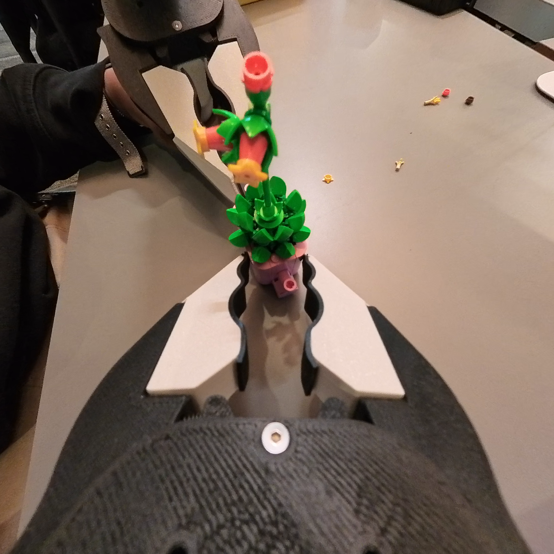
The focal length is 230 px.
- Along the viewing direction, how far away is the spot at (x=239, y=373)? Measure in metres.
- 0.072 m
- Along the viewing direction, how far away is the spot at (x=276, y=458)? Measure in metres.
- 0.047 m
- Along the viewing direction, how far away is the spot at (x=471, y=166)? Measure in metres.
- 0.221 m
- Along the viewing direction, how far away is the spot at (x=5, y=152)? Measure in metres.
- 0.226 m
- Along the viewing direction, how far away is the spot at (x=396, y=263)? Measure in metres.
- 0.182 m
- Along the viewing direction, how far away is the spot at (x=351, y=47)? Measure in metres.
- 0.339 m
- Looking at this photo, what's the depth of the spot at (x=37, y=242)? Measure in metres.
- 0.222 m
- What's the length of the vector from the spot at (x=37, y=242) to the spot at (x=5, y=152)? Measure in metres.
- 0.095 m
